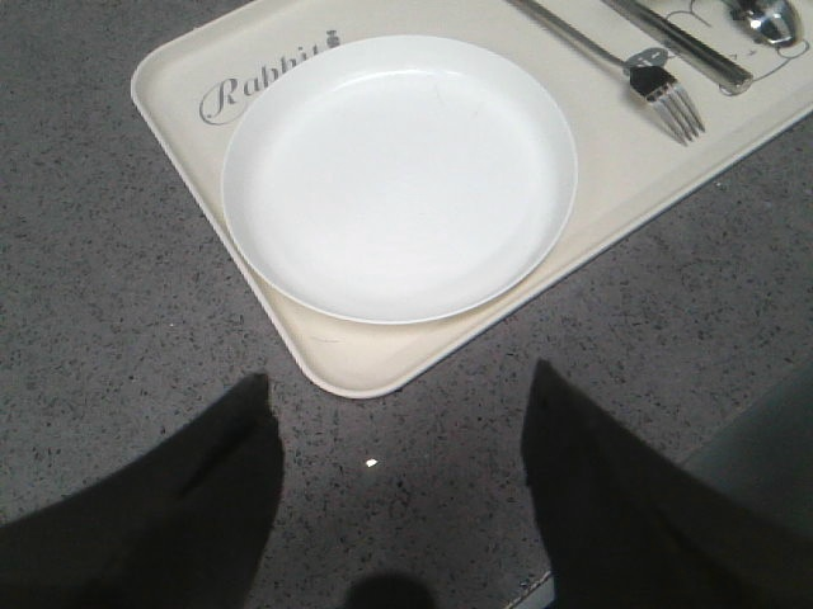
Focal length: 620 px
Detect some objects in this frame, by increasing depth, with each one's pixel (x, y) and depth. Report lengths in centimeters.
white plate: [394, 179]; 33.7 cm
silver fork: [659, 88]; 34.2 cm
silver knife: [731, 76]; 35.3 cm
cream tray: [193, 90]; 38.1 cm

